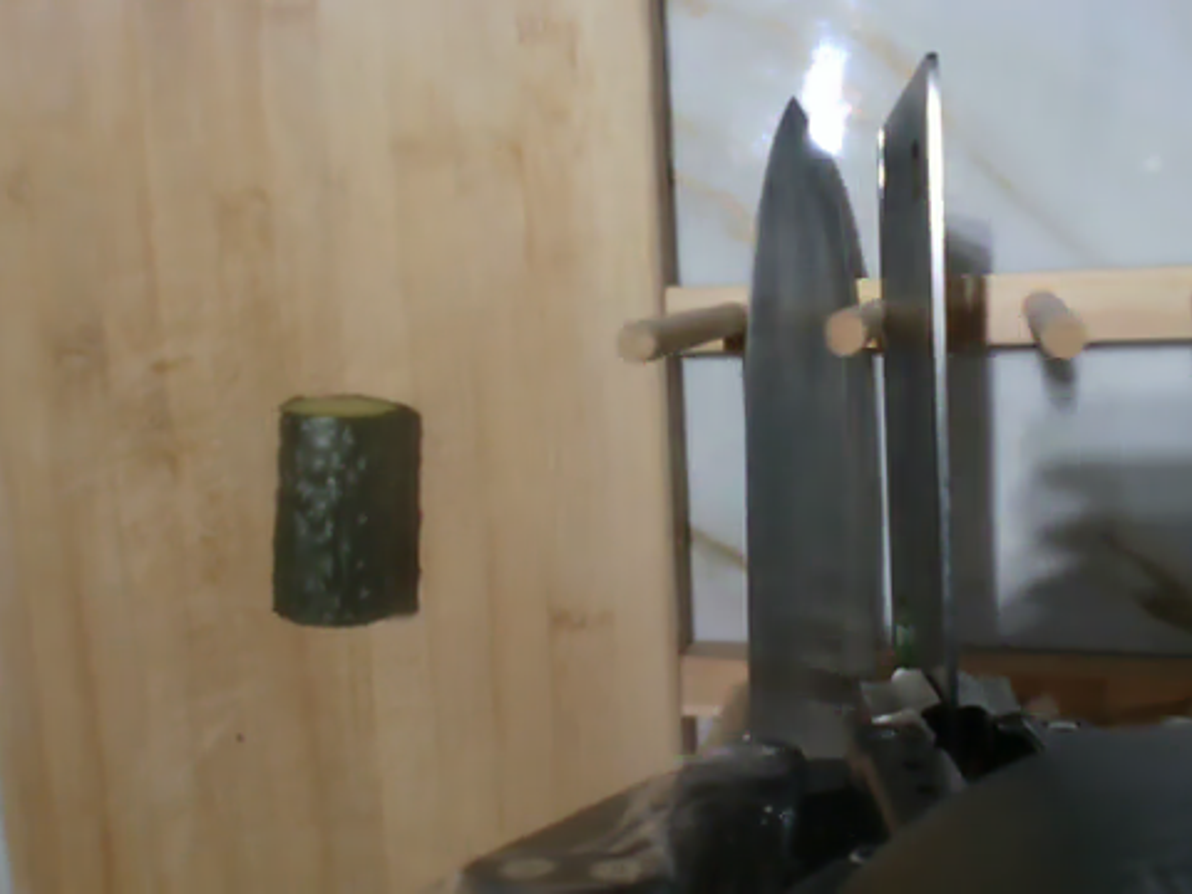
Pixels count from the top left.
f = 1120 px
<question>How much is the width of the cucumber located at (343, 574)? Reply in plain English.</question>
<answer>The breadth of the cucumber located at (343, 574) is about 40 millimetres.</answer>
